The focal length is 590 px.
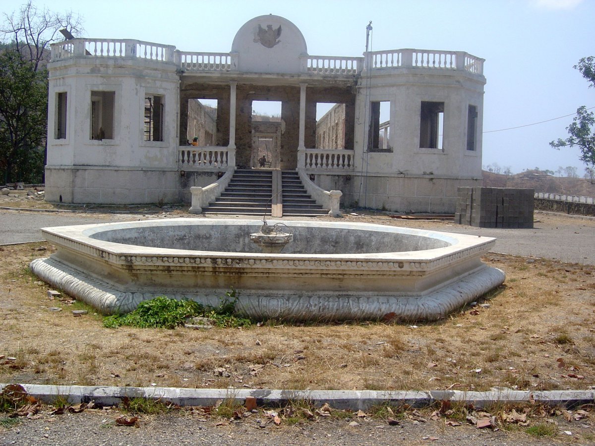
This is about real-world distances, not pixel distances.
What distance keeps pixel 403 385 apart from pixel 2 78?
31302 millimetres

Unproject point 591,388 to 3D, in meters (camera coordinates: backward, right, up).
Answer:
(-4.18, 2.07, -1.17)

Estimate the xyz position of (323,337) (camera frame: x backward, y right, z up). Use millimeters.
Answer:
(-5395, 236, -1042)

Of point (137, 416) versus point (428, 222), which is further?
point (428, 222)

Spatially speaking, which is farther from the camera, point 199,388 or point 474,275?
point 474,275

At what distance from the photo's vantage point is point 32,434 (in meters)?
3.29

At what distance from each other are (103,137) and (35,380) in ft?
70.8

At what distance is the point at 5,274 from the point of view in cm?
808

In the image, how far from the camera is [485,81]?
923 inches

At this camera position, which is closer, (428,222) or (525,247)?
(525,247)

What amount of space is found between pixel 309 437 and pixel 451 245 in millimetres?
4593

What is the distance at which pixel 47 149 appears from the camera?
22766 mm

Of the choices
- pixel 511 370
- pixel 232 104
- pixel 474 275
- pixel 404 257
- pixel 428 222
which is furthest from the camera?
pixel 232 104

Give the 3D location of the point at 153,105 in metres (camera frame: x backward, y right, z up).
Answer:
(-23.19, -5.62, 4.57)

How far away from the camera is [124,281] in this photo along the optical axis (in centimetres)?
613

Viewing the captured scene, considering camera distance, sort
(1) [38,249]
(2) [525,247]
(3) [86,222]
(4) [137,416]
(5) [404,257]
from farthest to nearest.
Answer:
(3) [86,222], (2) [525,247], (1) [38,249], (5) [404,257], (4) [137,416]

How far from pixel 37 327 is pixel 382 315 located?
10.8ft

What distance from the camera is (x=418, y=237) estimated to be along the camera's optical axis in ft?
27.5

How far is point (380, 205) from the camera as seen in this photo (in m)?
22.4

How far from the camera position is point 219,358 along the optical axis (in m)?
4.67

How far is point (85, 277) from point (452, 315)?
4.17 m

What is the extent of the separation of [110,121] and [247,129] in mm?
5985

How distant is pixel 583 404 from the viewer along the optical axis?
391 centimetres
